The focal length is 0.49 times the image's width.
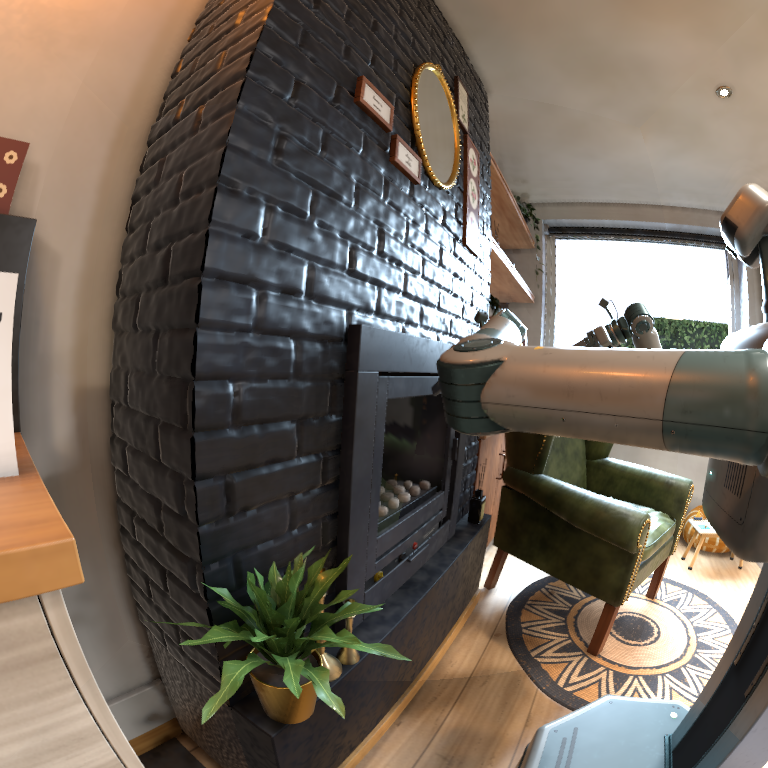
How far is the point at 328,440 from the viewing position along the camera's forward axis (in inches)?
25.85

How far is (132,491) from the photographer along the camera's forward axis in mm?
535

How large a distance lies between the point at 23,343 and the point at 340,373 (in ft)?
1.892

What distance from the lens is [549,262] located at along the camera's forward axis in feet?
8.991

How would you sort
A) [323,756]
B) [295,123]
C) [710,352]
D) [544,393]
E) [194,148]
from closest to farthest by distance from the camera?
[710,352], [544,393], [194,148], [295,123], [323,756]

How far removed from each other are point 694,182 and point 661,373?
264.0 centimetres

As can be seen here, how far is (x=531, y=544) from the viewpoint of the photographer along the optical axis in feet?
4.519

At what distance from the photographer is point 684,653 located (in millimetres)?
895

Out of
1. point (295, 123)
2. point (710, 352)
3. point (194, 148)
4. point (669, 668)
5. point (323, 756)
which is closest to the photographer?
point (710, 352)

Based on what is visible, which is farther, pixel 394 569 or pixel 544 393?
pixel 394 569

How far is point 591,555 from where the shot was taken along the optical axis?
1.128 metres

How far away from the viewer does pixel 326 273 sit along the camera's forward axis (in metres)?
0.607

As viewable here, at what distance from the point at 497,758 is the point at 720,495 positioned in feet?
3.094

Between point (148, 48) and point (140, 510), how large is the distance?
0.939 meters

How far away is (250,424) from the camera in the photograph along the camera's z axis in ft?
1.655

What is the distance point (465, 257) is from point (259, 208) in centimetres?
87.1

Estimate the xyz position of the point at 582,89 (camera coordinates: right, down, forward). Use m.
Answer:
(0.929, -1.379, 1.220)

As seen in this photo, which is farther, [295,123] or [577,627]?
[577,627]

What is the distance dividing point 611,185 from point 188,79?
8.628ft

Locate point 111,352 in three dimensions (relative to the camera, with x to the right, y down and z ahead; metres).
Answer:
(-0.507, -0.059, 0.577)

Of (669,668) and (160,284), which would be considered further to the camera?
(669,668)

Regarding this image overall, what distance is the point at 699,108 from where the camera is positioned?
1.011 metres

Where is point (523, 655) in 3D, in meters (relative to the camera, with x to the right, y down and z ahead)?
(0.525, 1.022, 1.103)
